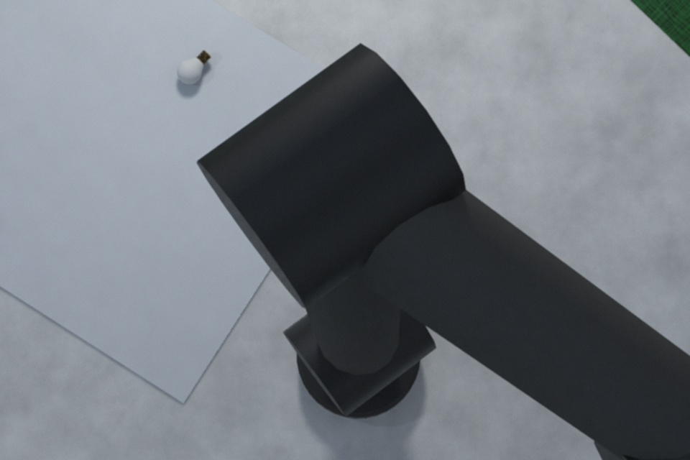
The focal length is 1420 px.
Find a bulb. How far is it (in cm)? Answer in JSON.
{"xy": [192, 68], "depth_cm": 144.6}
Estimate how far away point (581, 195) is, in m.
1.448
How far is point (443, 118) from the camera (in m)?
1.463
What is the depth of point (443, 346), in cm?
142.1
